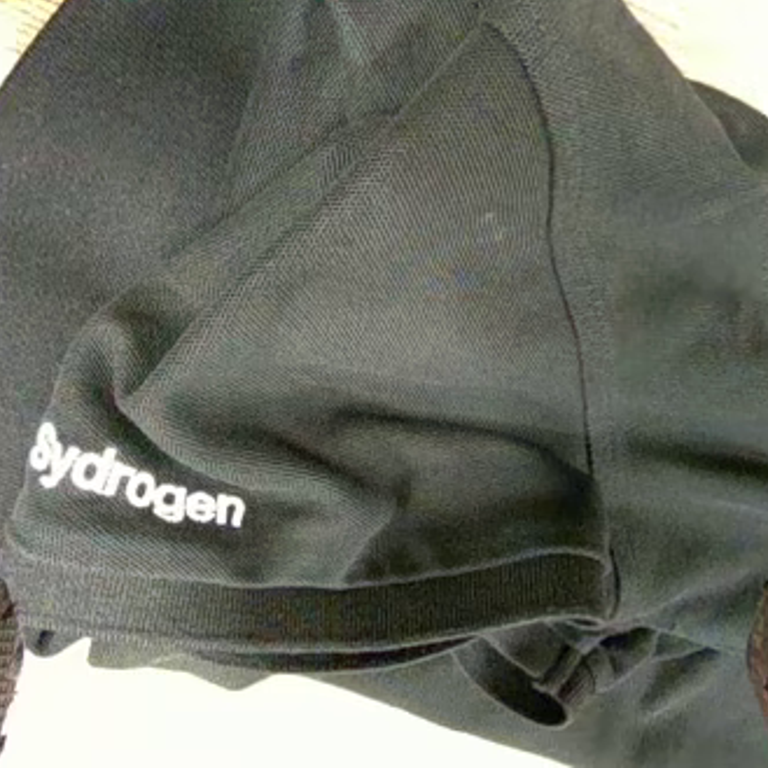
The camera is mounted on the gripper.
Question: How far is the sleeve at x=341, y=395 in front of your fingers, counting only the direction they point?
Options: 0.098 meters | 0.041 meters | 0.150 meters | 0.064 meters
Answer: 0.098 meters

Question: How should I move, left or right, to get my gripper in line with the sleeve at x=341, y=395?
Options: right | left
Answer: left

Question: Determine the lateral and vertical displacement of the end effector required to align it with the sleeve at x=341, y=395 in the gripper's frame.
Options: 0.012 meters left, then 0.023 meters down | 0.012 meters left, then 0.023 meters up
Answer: 0.012 meters left, then 0.023 meters down

